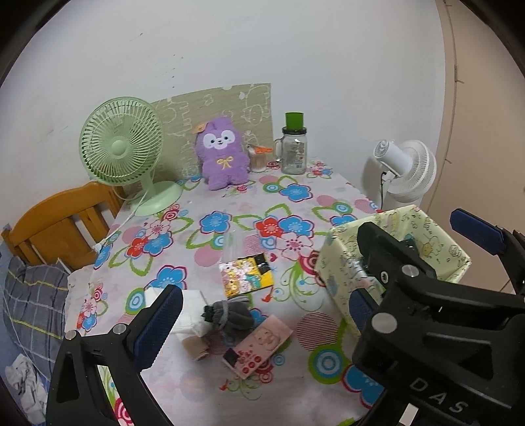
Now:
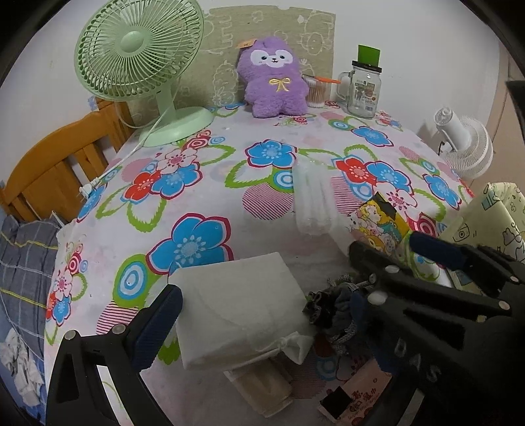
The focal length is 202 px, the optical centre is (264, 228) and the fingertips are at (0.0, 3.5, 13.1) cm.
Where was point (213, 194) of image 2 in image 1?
[179, 253]
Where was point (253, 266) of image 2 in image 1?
[187, 294]
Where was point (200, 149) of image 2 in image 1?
[172, 221]
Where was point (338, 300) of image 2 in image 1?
[214, 308]
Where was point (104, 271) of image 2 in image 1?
[118, 298]
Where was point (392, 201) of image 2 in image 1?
[289, 246]
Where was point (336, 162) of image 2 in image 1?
[256, 224]
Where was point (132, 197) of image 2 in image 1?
[132, 255]
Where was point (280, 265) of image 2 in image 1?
[197, 293]
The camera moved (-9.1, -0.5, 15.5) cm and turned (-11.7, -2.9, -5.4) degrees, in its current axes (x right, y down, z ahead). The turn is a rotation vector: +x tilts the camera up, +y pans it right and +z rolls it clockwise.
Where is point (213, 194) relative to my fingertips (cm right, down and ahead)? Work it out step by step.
Match in image 1: (179, 253)
Lens distortion: too large to triangulate
Depth by eye ≈ 22.5 cm
Right of the camera ≈ -5.9 cm
Down from the camera ≈ -3.9 cm
From the fingertips = (right, down, depth) − fingertips = (-5.9, -3.9, 22.5) − (0.0, 3.5, 13.1) = (-5.9, -7.4, 9.4) cm
Between the fingers? no
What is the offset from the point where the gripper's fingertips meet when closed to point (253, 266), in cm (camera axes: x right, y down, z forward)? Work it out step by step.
Match in image 1: (187, 294)
Lens distortion: too large to triangulate
Depth by eye ≈ 13.8 cm
Right of the camera = (x − centre x) × depth ÷ focal length = (253 − 264) × 13.8 ÷ 202 = -0.8 cm
Down from the camera = (y − centre y) × depth ÷ focal length = (266 − 228) × 13.8 ÷ 202 = 2.6 cm
From the fingertips = (right, down, depth) − fingertips = (-0.8, 2.6, 13.8) − (0.0, 3.5, 13.1) = (-0.8, -0.9, 0.7) cm
Between the fingers? maybe
